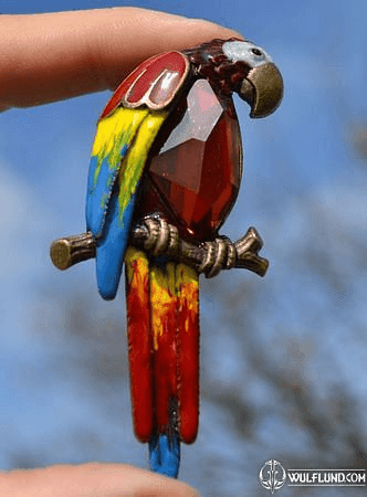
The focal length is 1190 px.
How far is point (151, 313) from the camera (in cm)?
18.9
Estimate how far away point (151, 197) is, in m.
0.191
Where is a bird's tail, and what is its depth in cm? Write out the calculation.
Pixel: (163, 353)
Edge pixels: (158, 258), (169, 475)
Span in the image = √((169 - 158)² + (475 - 258)²) = 217 px
Physical span ≈ 3.5 cm
Distance = focal length · physical span / span in the image = 1190 · 3.5 / 217 = 19.2 cm
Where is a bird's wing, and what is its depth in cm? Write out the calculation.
Pixel: (117, 187)
Edge pixels: (100, 293), (130, 109)
Span in the image = √((130 - 100)² + (293 - 109)²) = 186 px
Physical span ≈ 3.0 cm
Distance = focal length · physical span / span in the image = 1190 · 3.0 / 186 = 19.2 cm
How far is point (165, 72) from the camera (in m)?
0.193
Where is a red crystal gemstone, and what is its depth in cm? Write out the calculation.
Pixel: (200, 164)
Edge pixels: (191, 236), (208, 83)
Span in the image = √((208 - 191)² + (236 - 83)²) = 154 px
Physical span ≈ 2.5 cm
Distance = focal length · physical span / span in the image = 1190 · 2.5 / 154 = 19.3 cm
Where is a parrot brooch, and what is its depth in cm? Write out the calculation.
Pixel: (170, 217)
Edge pixels: (150, 465), (194, 48)
Span in the image = √((194 - 150)² + (465 - 48)²) = 419 px
Physical span ≈ 6.8 cm
Distance = focal length · physical span / span in the image = 1190 · 6.8 / 419 = 19.3 cm
